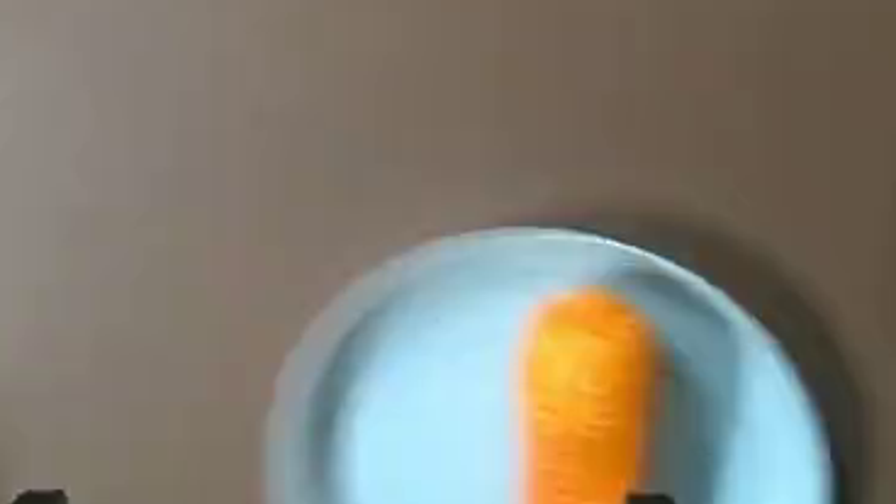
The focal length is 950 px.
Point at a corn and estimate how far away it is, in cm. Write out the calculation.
Location: (578, 466)
Edge pixels: (520, 477), (642, 479)
Span in pixels = √((642 - 520)² + (479 - 477)²) = 122 px
True span ≈ 3.8 cm
Depth = focal length · true span / span in pixels = 950 · 3.8 / 122 = 29.6 cm
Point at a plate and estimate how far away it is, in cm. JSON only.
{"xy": [378, 461], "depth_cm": 34.3}
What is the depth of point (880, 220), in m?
0.305
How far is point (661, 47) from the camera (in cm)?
30.7
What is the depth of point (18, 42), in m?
0.342
